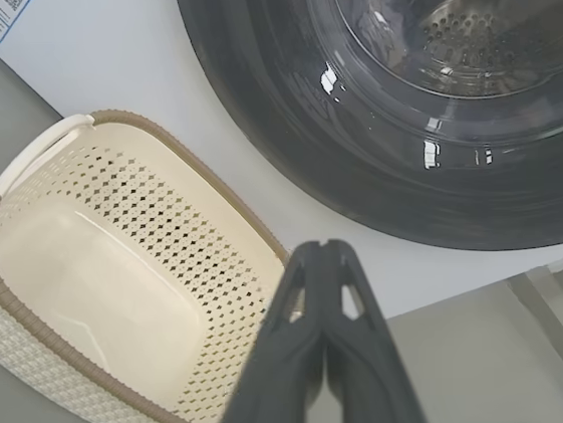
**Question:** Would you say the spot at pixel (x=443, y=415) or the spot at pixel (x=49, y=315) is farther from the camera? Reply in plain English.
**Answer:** Seen from the camera, of the spot at pixel (x=443, y=415) and the spot at pixel (x=49, y=315) the further one is the spot at pixel (x=443, y=415).

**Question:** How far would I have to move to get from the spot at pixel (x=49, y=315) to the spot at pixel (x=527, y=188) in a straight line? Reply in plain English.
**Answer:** From the spot at pixel (x=49, y=315) to the spot at pixel (x=527, y=188) it is 43.4 centimetres.

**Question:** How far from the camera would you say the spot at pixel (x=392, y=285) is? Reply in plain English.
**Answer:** The depth at the spot at pixel (x=392, y=285) is 54.1 centimetres.

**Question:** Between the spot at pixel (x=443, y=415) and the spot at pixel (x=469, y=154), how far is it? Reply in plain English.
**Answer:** The spot at pixel (x=469, y=154) and the spot at pixel (x=443, y=415) sit about 63.5 centimetres from each other.

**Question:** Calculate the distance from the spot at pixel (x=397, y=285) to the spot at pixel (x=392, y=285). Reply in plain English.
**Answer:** Between the spot at pixel (x=397, y=285) and the spot at pixel (x=392, y=285), the distance is 0.6 centimetres.

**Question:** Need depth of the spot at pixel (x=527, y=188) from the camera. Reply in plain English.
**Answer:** The depth at the spot at pixel (x=527, y=188) is 38.6 centimetres.

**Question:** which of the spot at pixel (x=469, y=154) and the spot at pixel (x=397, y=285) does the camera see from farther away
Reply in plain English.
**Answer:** Between the spot at pixel (x=469, y=154) and the spot at pixel (x=397, y=285), the object deeper in the scene is the spot at pixel (x=397, y=285).

